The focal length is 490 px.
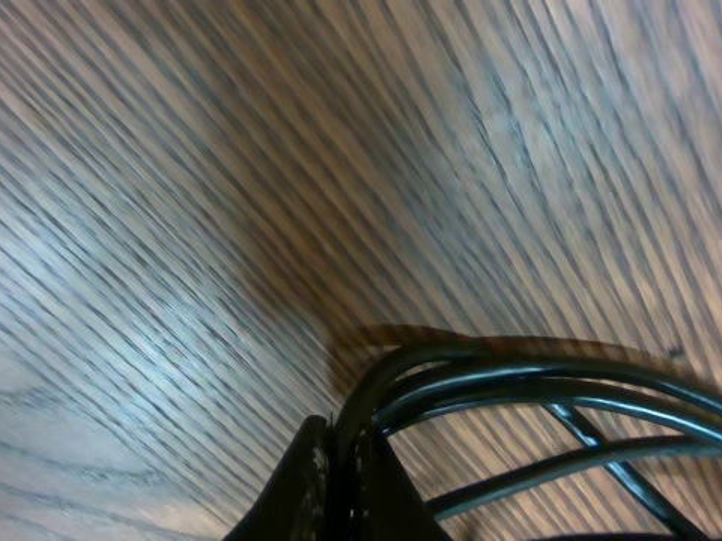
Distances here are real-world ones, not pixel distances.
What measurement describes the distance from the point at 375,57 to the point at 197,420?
0.275ft

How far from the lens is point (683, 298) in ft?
0.347

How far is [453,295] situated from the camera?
0.332ft

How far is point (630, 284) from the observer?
0.340 feet

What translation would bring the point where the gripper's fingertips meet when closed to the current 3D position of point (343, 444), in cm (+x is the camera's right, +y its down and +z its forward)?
(0.0, -0.1, -0.3)

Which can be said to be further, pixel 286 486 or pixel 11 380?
pixel 11 380

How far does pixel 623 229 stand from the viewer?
0.099 meters

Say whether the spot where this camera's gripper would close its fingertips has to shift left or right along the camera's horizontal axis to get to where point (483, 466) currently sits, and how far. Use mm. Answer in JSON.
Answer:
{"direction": "right", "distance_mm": 33}

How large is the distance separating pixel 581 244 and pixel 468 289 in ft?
0.079

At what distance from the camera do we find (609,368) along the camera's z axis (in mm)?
110

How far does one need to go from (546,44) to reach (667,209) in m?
0.042

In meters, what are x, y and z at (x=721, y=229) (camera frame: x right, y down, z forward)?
(0.073, -0.008, 0.100)

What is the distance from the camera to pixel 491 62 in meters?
0.085

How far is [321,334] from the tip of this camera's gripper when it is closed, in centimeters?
2.2

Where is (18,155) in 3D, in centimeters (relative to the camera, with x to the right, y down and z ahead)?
(-6.1, -2.0, 8.4)

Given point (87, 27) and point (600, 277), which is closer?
point (87, 27)

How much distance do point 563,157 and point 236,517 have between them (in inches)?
4.38

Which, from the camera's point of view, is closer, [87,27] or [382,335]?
[87,27]

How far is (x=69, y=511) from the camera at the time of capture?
4.57 inches

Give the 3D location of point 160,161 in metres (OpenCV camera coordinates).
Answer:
(-0.036, -0.020, 0.087)

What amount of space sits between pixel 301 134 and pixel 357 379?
0.174 feet

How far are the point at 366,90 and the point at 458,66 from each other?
1.6cm

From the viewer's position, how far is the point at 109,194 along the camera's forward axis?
88mm

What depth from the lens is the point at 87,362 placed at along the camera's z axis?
0.330 ft

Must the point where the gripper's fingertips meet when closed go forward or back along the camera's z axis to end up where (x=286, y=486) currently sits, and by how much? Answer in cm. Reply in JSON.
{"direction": "back", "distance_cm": 2.9}
